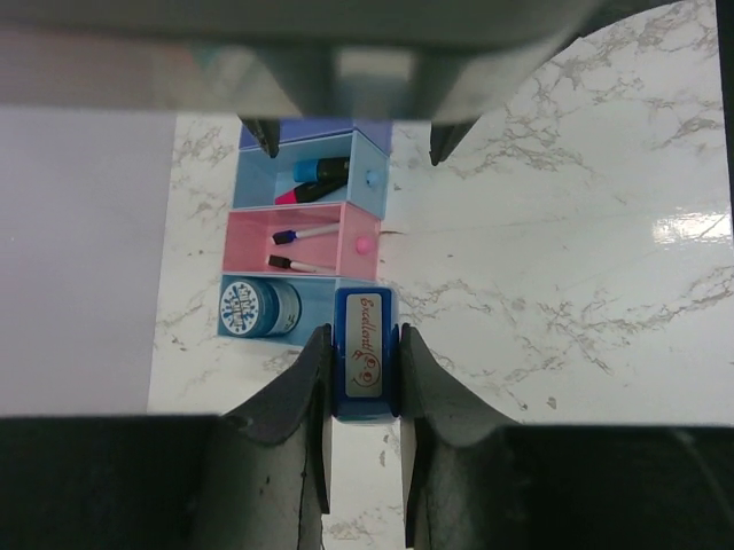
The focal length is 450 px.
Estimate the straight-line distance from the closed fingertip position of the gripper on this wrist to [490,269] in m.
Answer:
0.32

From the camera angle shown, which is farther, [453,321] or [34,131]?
[34,131]

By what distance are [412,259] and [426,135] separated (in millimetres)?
139

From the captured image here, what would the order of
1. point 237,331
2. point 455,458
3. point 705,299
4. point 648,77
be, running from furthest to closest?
point 237,331
point 648,77
point 705,299
point 455,458

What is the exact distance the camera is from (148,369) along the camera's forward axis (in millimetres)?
665

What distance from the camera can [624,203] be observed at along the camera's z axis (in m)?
0.40

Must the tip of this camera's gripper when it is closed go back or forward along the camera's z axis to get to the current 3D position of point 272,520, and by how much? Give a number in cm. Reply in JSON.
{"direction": "back", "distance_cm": 8.5}

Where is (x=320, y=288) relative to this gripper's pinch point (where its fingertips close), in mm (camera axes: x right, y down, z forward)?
(-61, -5, 383)

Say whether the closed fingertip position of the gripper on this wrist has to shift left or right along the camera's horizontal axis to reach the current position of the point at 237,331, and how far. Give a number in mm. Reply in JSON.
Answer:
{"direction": "left", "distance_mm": 148}

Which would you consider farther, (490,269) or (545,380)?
(490,269)

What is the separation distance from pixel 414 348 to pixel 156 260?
663 millimetres

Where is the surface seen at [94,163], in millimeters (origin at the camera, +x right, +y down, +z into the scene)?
(-381, -154, 608)

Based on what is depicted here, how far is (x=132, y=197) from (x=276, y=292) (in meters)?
0.31

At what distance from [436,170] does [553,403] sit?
0.26 m

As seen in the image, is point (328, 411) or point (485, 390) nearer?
point (328, 411)

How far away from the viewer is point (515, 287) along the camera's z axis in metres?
0.43

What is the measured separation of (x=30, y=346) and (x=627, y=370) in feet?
2.12

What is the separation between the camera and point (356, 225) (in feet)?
1.52

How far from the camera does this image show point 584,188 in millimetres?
413

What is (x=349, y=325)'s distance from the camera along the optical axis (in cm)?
12.8

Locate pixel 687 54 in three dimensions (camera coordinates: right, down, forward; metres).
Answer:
(0.274, -0.194, 0.388)

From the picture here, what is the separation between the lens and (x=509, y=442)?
41 mm

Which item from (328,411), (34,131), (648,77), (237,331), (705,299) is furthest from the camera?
(34,131)

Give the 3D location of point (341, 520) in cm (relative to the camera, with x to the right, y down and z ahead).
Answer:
(-3.5, 26.6, 48.6)

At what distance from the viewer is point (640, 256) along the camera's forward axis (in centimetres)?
38.4

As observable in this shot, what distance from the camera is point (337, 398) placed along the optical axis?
0.12m

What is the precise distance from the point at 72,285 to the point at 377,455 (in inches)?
17.50
